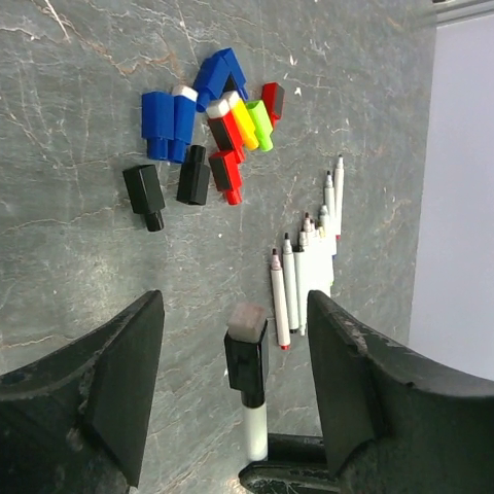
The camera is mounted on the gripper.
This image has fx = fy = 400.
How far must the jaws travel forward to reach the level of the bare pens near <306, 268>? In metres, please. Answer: around 0.128 m
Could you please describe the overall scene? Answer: A gripper is above a grey, marble-patterned surface. Loose marker caps in blue, red, yellow, green and black lie toward the top, and a group of white marker bodies lies to the right. A white marker with a black cap is near the gripper's fingers.
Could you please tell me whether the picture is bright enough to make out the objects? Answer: Yes, the lighting is bright enough to make out the objects clearly.
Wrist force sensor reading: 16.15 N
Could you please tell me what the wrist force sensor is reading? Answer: It reads 16.15 N.
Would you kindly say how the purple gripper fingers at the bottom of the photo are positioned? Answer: The gripper fingers are actually black, not purple, and they reach in from the lower left and lower right.
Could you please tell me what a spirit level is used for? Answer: A spirit level is used to check whether a surface is perfectly horizontal or vertical.
